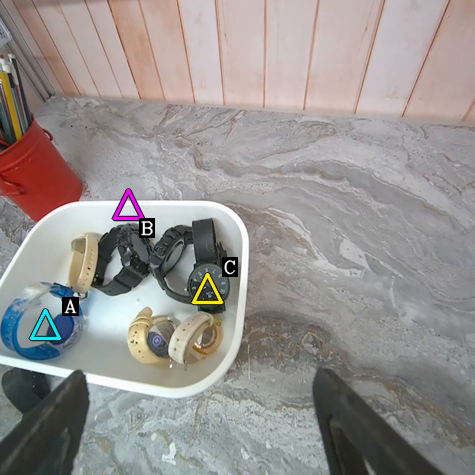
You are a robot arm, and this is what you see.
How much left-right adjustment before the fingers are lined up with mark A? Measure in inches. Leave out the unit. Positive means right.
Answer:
-6.8
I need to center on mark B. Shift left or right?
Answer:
left
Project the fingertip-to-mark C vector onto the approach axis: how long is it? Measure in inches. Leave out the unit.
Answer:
5.8
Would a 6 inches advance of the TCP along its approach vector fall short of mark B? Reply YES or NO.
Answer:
YES
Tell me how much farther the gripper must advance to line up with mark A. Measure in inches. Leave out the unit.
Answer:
6.0
